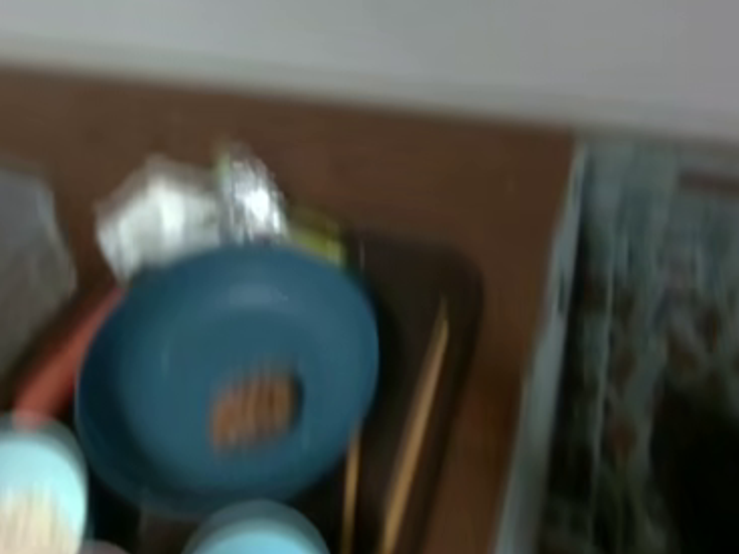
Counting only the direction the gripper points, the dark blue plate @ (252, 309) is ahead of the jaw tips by 14 in.
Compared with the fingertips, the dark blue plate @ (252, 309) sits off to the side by 2 in left.
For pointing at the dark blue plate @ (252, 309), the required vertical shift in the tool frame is down.
